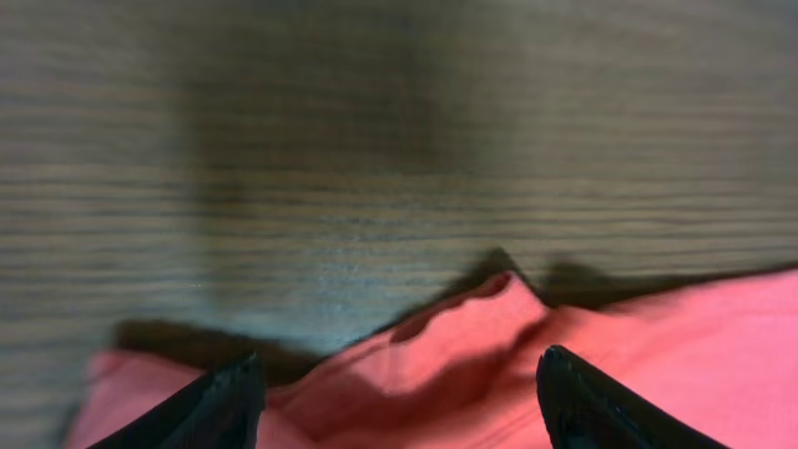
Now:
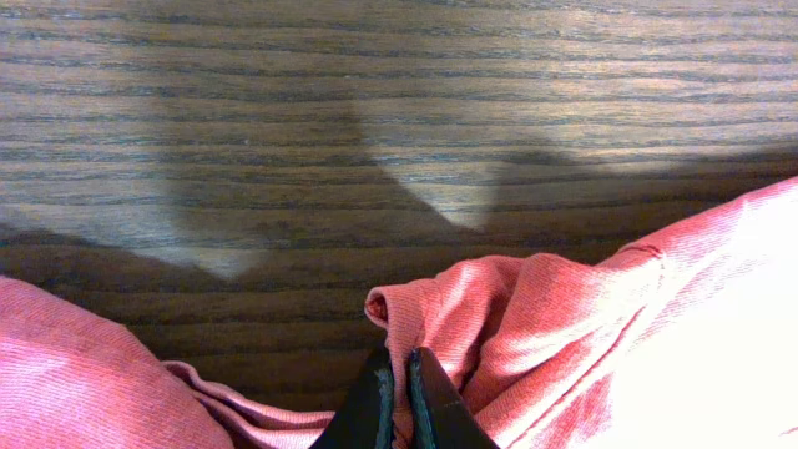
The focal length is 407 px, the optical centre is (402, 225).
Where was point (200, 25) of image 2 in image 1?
[336, 191]
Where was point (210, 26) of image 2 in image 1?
[342, 192]
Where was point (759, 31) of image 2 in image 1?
[710, 190]
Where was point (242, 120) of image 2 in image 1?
[356, 253]
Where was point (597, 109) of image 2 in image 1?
[600, 243]
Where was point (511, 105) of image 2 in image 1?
[539, 241]
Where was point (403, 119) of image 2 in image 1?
[464, 252]
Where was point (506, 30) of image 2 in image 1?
[536, 192]
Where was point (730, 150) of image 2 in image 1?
[698, 272]
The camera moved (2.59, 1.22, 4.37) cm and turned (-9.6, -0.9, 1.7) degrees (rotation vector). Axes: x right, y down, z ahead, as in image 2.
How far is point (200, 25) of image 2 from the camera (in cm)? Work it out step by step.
In image 1: (336, 191)
Lens distortion: small
Corrected for the turn = (336, 191) rotated by (9.6, 0.9, -1.7) degrees = (339, 123)
Disparity in x = 339 - 200 = 139 px
Pixels from centre = 339 - 402 = -63 px
Depth = (focal length * move right - pixels from centre * move ahead) / disparity = (407 * 2.59 - (-63) * 4.37) / 139 = (1054.13 - (-275.31)) / 139 = 1329.44 / 139 = 9.6 cm
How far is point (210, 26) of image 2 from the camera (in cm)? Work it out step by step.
In image 1: (342, 192)
Lens distortion: small
Corrected for the turn = (342, 192) rotated by (9.6, 0.9, -1.7) degrees = (345, 124)
Disparity in x = 345 - 210 = 135 px
Pixels from centre = 345 - 402 = -57 px
Depth = (focal length * move right - pixels from centre * move ahead) / disparity = (407 * 2.59 - (-57) * 4.37) / 135 = (1054.13 - (-249.09)) / 135 = 1303.22 / 135 = 9.7 cm
